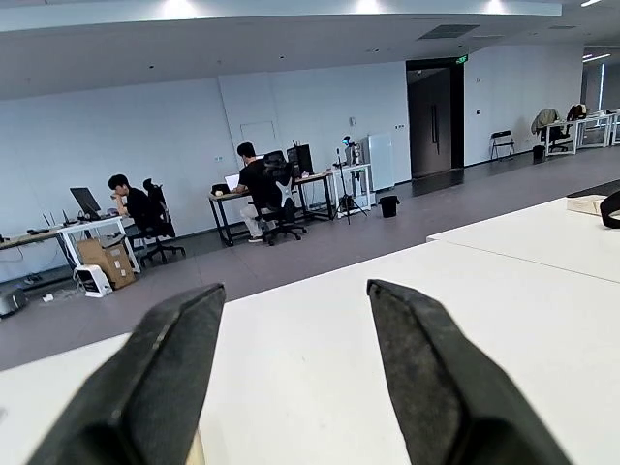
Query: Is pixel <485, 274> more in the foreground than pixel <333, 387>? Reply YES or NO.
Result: NO
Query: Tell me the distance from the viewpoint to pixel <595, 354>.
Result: 0.247 m
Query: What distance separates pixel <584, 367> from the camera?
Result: 0.237 m
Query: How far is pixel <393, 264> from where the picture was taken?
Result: 0.498 m
